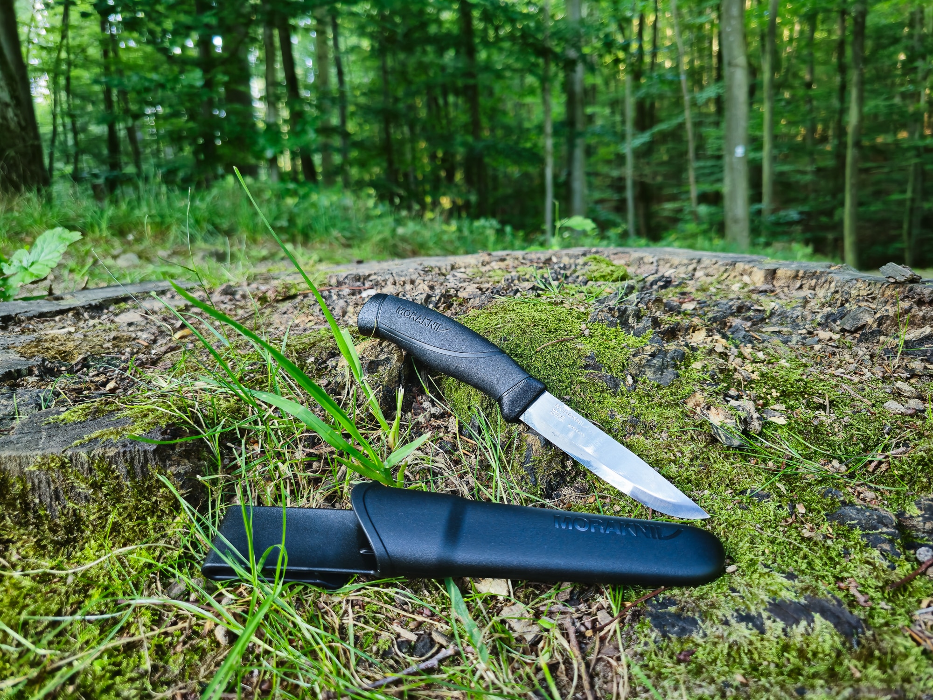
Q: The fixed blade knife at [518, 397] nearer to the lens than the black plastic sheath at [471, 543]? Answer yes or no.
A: No.
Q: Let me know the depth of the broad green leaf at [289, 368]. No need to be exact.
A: 22 centimetres.
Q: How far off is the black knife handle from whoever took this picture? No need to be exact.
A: 29 centimetres.
